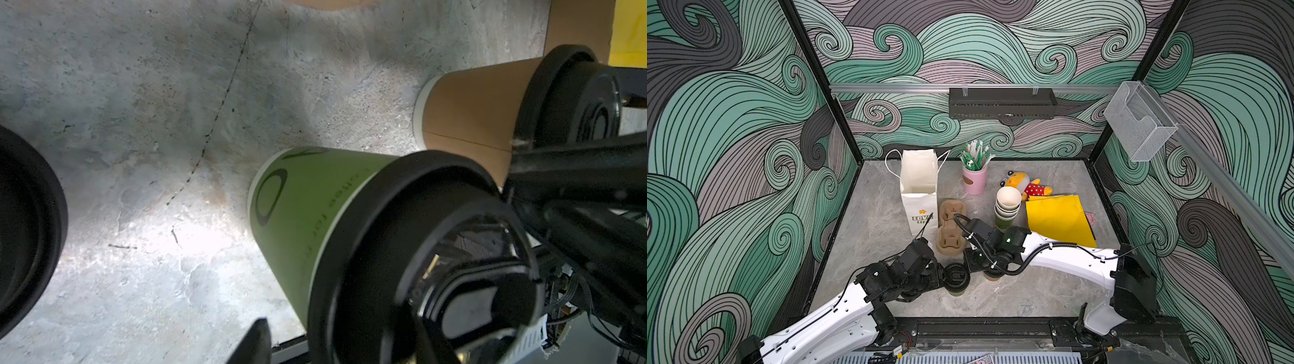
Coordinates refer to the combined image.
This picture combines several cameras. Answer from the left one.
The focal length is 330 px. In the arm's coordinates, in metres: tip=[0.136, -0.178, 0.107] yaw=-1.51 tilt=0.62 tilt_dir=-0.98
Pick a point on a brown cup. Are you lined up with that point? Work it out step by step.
Brown cup: at (470, 113)
Going straight down, the gripper lands at: (333, 337)
Offset right in the picture ≈ 0.130 m
Offset up in the picture ≈ 0.050 m
Picture right, in the arm's axes = (cos(yaw), sin(yaw)) = (cos(-1.51), sin(-1.51)) = (0.061, -0.998)
Picture up, in the arm's axes = (-sin(yaw), cos(yaw)) = (0.998, 0.061)
Move = offset right × picture right + offset up × picture up = 0.130 × (0.061, -0.998) + 0.050 × (0.998, 0.061) = (0.058, -0.127) m
Target = tip + move = (0.136, -0.178) + (0.058, -0.127) = (0.194, -0.305) m
Length of the move = √(0.058² + (-0.127)²) = 0.140 m
Lined up (within 0.02 m)? 0.140 ≥ 0.02, so no
